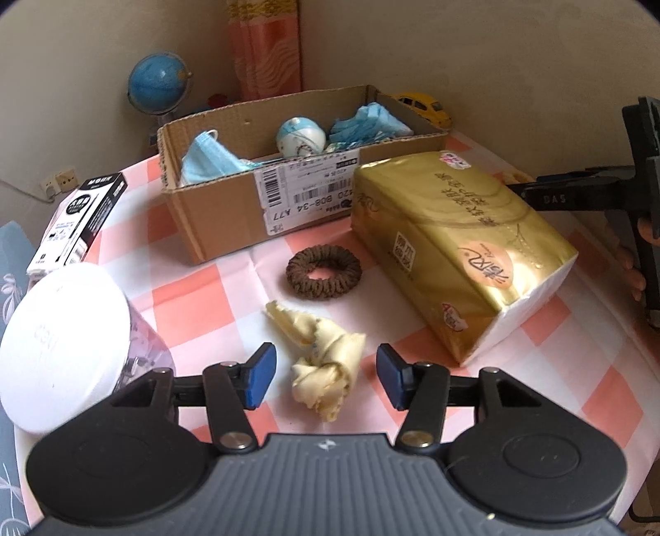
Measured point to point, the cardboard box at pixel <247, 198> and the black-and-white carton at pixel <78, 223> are 20.7 centimeters apart.
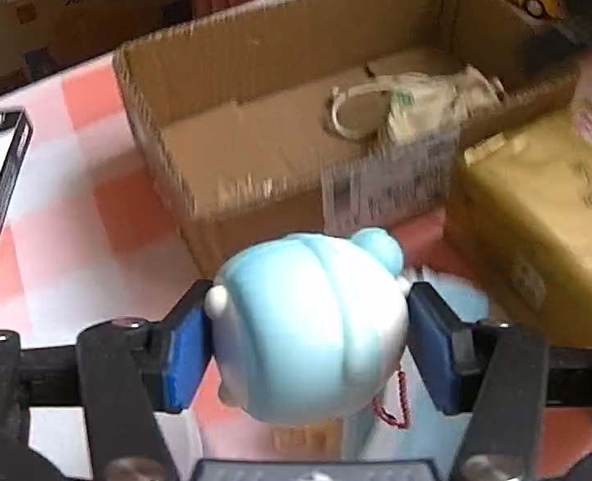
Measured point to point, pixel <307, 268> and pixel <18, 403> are 6.4 centimeters apart.
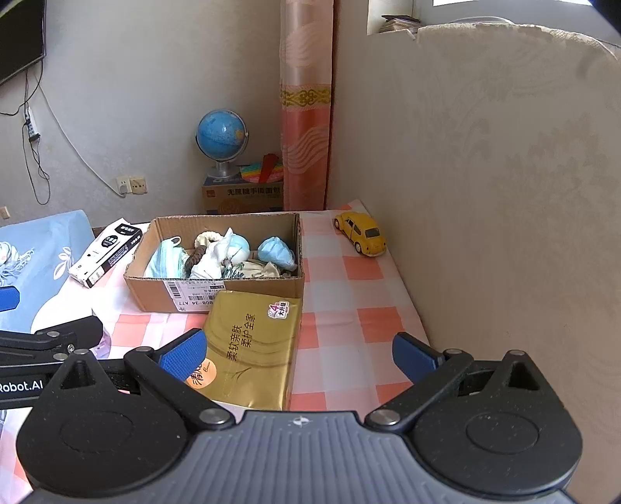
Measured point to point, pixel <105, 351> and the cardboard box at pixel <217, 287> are 17.7 centimeters apart.
